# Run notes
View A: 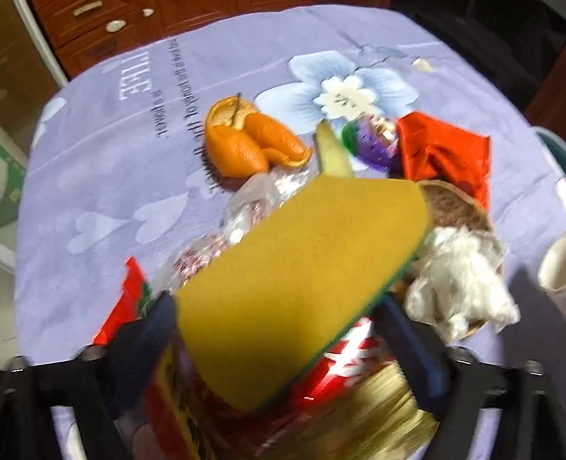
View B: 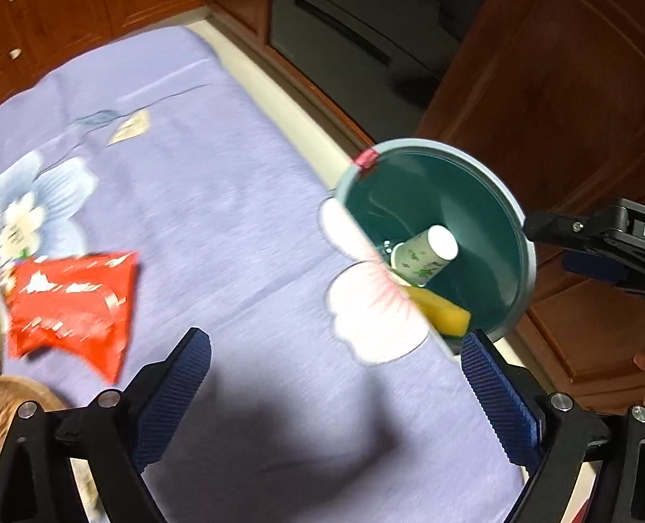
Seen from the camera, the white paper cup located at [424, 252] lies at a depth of seventeen inches.
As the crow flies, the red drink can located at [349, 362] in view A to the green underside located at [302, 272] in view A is two inches.
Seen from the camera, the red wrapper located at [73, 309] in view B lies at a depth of six inches.
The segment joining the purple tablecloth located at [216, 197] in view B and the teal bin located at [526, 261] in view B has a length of twelve inches.
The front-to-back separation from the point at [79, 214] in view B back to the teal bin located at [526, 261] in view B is four inches.
